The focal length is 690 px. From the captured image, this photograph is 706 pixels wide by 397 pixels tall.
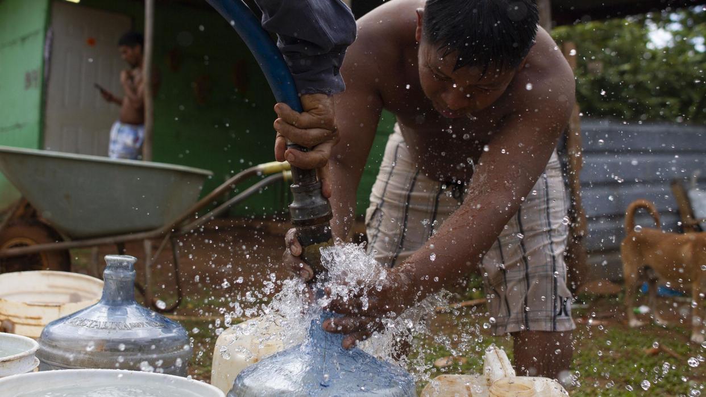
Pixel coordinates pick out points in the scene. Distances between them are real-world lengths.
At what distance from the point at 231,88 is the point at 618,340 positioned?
662 cm

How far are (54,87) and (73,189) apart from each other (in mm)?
4912

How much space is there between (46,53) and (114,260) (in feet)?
24.5

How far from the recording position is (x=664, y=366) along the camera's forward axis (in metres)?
4.58

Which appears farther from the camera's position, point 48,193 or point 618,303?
point 618,303

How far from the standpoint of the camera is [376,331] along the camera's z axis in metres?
1.63

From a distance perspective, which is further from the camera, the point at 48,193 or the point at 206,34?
the point at 206,34

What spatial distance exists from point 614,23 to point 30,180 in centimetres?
1391

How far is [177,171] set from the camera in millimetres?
4363

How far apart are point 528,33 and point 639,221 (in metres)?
6.69

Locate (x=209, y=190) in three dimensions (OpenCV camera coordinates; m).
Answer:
(-2.05, -0.11, 9.82)

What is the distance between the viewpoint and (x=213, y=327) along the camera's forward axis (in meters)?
4.54

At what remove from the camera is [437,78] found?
79.4 inches

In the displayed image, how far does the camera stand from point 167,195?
14.5 ft

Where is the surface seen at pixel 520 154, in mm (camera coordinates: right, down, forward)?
(515, -136, 2113)

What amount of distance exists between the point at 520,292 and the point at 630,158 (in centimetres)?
584

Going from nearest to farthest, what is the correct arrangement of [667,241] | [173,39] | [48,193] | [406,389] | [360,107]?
[406,389] < [360,107] < [48,193] < [667,241] < [173,39]

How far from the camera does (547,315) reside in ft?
8.36

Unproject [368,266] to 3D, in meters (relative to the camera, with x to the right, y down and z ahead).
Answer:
(0.04, 0.16, 1.58)

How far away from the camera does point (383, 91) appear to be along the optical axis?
7.89 feet

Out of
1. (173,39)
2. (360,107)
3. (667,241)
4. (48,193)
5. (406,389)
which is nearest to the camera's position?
(406,389)

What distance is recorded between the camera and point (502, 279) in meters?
2.72

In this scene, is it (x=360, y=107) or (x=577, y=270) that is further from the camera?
(x=577, y=270)
